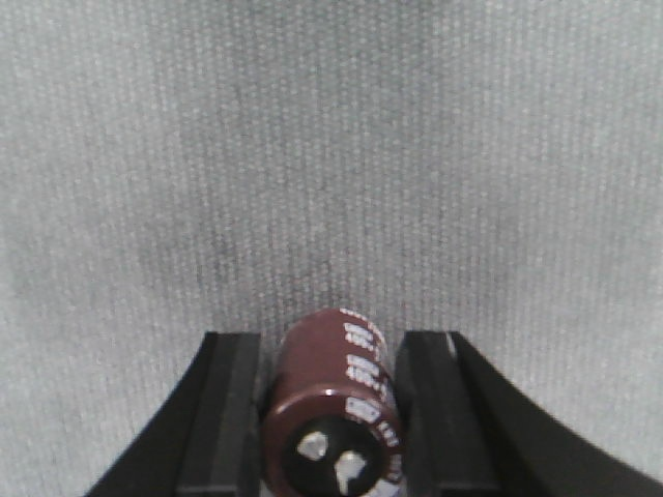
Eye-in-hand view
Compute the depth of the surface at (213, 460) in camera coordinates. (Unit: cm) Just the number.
7.1

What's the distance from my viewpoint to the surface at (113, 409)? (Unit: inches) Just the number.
6.0

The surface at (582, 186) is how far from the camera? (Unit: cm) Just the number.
13.3

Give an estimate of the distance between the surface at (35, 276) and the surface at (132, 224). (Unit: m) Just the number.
0.032

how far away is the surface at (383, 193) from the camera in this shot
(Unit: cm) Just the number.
13.5

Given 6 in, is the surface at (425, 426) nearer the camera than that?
Yep

